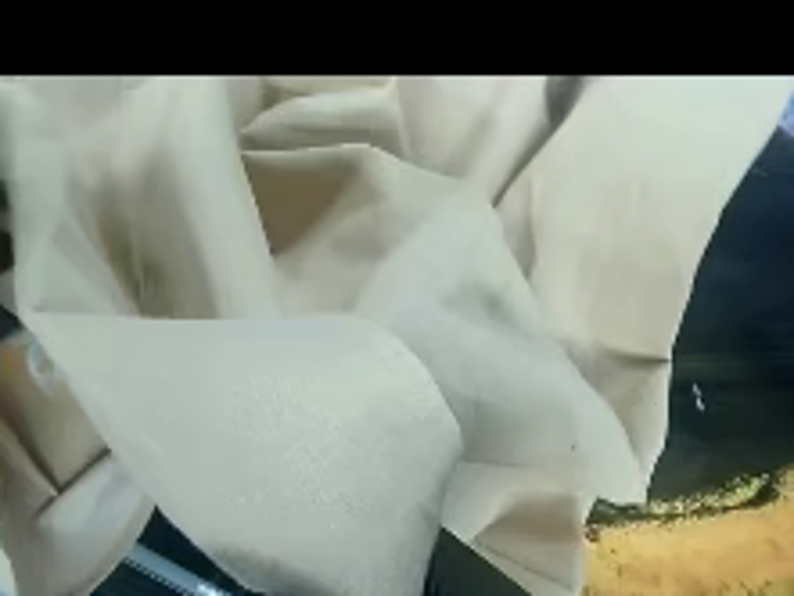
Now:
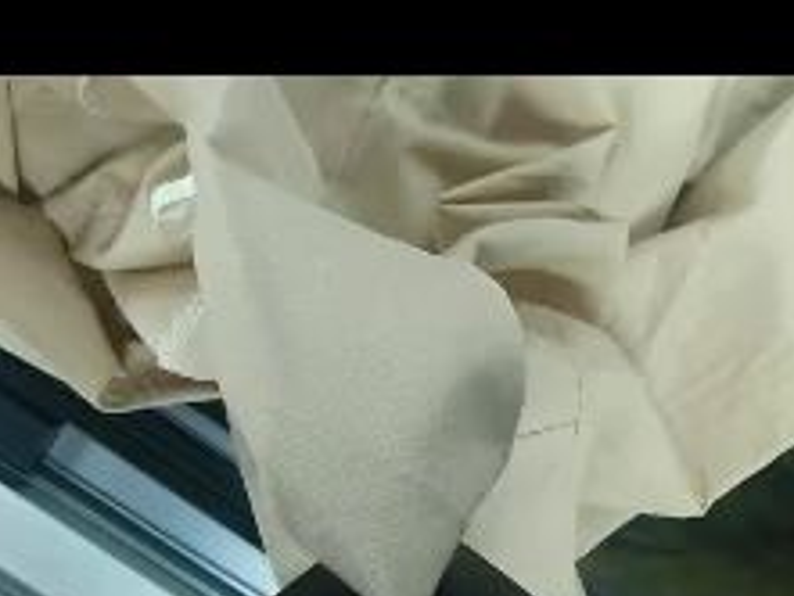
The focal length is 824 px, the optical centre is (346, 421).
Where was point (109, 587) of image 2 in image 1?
out of view
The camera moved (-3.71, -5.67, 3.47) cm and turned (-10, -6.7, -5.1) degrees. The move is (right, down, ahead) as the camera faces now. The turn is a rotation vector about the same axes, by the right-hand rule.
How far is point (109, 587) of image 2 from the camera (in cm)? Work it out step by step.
Match in image 1: out of view, so can't triangulate
Depth by eye ≈ 41.4 cm
